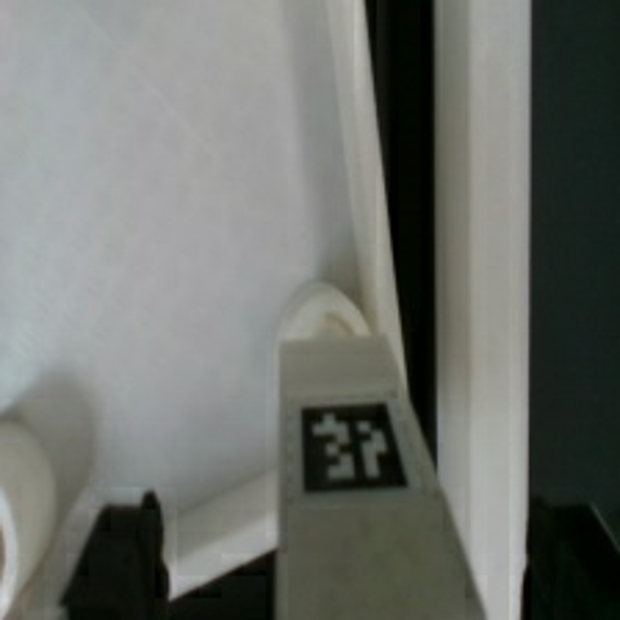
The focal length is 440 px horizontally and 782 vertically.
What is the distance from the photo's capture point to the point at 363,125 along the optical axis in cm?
16.3

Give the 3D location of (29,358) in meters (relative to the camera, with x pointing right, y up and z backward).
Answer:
(-0.102, -0.011, -0.157)

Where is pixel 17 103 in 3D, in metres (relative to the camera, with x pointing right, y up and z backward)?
(-0.102, 0.039, -0.151)

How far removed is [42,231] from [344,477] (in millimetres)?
127

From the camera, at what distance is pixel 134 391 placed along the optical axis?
16.1 centimetres

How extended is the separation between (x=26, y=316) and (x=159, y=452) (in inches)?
2.10

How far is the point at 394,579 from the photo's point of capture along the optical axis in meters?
0.07

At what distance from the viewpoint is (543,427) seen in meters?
0.18

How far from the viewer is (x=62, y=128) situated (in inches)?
6.03

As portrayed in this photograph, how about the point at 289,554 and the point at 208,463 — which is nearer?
the point at 289,554

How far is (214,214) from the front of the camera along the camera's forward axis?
0.524ft

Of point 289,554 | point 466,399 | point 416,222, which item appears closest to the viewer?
point 289,554

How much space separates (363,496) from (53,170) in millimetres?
132

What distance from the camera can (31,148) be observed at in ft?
0.50

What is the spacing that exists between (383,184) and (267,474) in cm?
7.6

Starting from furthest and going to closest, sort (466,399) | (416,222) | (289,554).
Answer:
(416,222) > (466,399) > (289,554)

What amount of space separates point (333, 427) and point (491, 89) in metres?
0.09

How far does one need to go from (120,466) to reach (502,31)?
0.16m

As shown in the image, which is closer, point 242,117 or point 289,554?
point 289,554

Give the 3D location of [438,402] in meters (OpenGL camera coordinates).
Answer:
(0.049, -0.021, -0.171)

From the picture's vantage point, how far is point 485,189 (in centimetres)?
14.2

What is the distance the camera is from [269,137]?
0.16 m
